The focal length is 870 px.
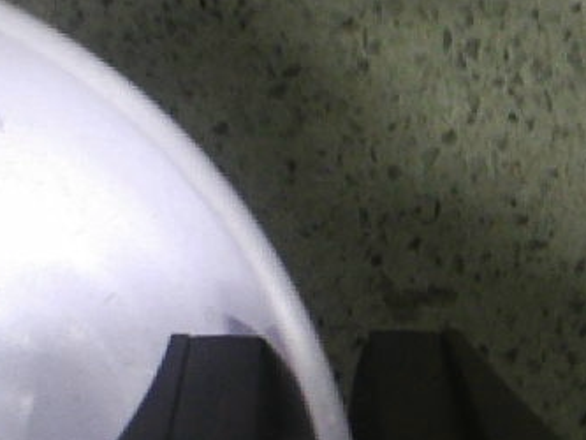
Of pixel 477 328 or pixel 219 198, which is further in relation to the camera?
pixel 477 328

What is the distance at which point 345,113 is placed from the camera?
152 millimetres

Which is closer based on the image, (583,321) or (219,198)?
(219,198)

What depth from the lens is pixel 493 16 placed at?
0.497 ft

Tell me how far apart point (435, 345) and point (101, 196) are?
60 mm

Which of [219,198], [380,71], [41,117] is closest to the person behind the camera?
[219,198]

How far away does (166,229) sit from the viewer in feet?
0.451

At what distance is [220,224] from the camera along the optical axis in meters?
0.113

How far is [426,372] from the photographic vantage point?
0.352 ft

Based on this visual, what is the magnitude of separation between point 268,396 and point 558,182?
0.253ft

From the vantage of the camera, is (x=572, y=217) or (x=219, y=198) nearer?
(x=219, y=198)

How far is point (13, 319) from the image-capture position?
158 mm

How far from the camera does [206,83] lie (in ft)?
0.494

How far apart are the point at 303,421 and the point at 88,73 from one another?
49 mm

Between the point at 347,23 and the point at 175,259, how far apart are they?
0.167 ft

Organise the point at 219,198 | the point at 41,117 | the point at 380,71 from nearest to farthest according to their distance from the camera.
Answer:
the point at 219,198 < the point at 41,117 < the point at 380,71

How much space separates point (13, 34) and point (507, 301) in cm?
9.4

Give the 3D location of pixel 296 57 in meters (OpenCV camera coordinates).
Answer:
(0.001, -0.029, 0.151)

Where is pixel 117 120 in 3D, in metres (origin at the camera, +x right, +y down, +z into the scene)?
(-0.024, -0.014, 0.120)

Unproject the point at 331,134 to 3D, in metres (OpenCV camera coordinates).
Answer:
(0.007, -0.015, 0.152)

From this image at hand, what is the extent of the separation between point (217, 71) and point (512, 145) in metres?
0.054

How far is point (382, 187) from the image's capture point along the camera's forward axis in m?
0.153

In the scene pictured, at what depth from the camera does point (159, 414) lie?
9.6 cm
